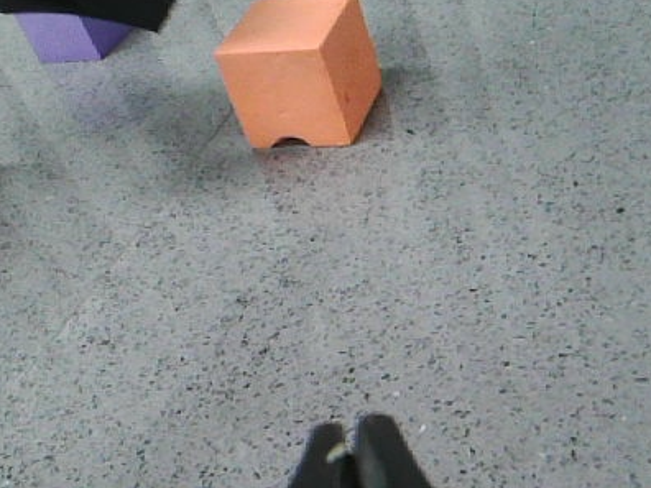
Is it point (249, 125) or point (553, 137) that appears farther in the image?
point (249, 125)

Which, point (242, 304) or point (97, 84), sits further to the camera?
point (97, 84)

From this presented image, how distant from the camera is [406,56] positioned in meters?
0.49

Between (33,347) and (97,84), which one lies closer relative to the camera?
(33,347)

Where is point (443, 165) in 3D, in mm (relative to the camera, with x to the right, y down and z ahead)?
(58, -39, 399)

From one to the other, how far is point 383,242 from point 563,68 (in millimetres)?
153

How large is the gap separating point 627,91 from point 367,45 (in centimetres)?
13.9

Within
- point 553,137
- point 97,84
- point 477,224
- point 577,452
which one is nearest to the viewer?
point 577,452

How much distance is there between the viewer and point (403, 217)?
14.86 inches

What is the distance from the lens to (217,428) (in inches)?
12.33

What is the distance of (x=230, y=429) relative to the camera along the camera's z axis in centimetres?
31.1

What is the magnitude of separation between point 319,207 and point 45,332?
5.61 inches

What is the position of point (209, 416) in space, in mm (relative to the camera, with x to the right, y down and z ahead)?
(-45, 68, 318)

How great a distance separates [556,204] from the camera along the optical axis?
1.168 feet

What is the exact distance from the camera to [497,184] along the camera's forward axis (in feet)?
1.24

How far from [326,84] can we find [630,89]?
0.500ft

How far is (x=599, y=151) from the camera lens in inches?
14.77

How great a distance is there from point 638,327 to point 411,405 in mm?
88

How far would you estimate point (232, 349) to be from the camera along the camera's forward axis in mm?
343

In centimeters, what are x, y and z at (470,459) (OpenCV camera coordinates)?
(5.0, 7.3, 27.3)

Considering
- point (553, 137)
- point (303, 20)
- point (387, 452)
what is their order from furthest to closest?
point (303, 20) → point (553, 137) → point (387, 452)

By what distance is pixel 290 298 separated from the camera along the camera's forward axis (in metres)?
0.36

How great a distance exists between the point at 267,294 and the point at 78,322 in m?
0.09
